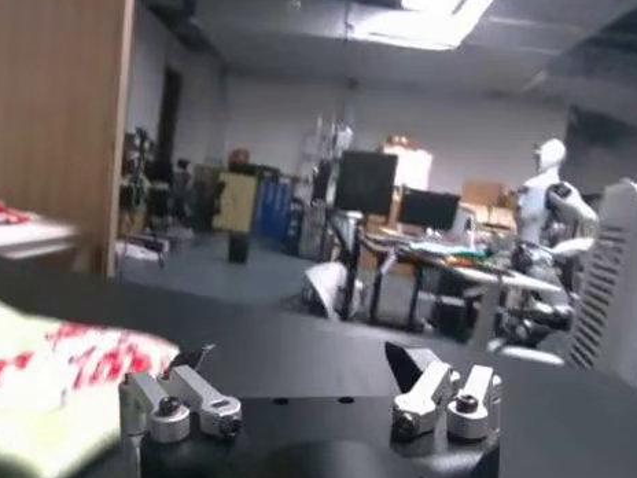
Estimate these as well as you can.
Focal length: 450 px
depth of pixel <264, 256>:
19.6 ft
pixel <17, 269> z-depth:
2.2 ft
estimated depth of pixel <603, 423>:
1.6 ft
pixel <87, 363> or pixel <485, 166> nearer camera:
pixel <87, 363>
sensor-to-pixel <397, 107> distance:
24.4 ft
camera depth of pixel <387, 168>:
7.6 ft
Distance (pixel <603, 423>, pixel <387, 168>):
6.2 ft
